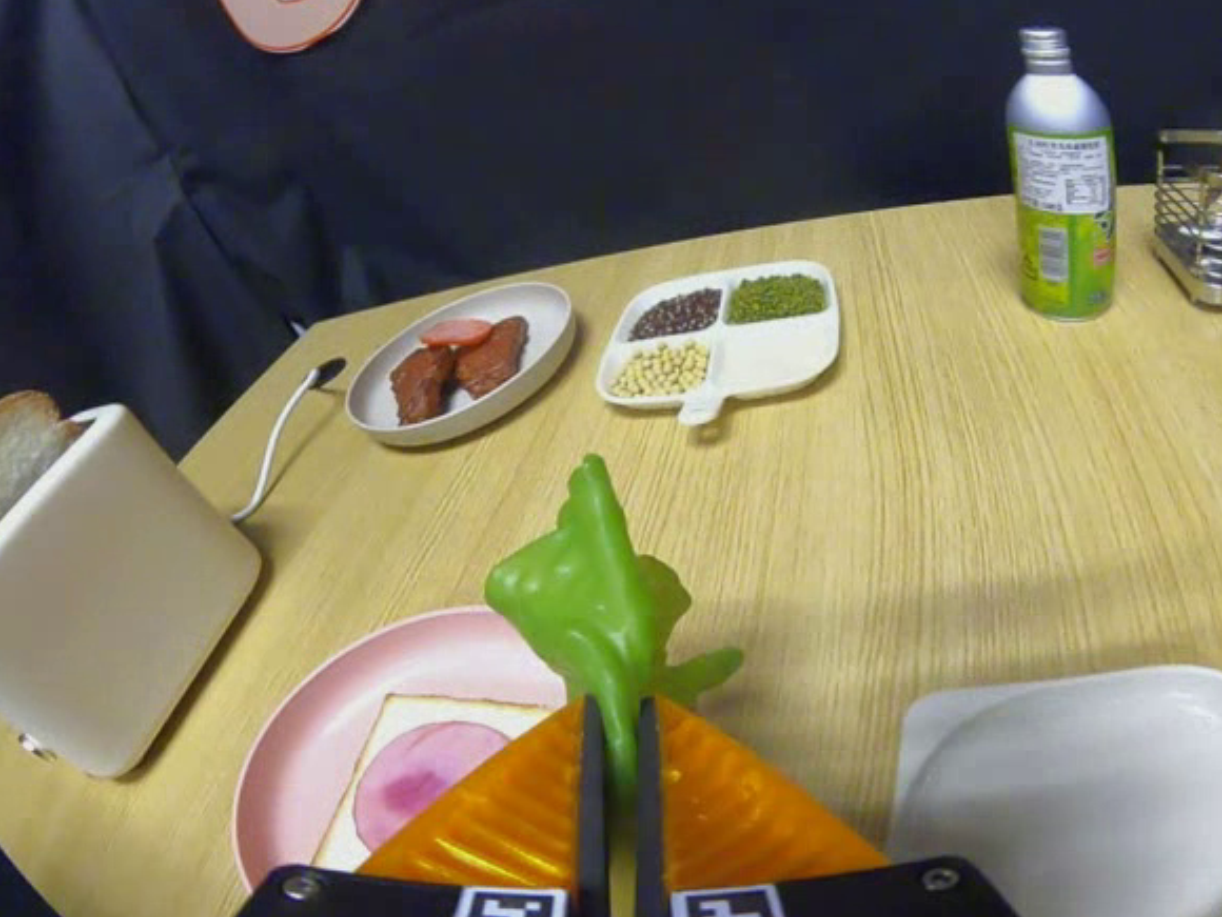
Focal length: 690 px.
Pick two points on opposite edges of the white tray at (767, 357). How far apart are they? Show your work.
Real size ≈ 16.0 cm
Edges: (596, 370), (840, 321)
Size in pixels = √((840 − 596)² + (370 − 321)²) = 249 px
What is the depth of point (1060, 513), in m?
0.253
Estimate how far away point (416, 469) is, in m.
0.457
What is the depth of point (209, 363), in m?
1.006
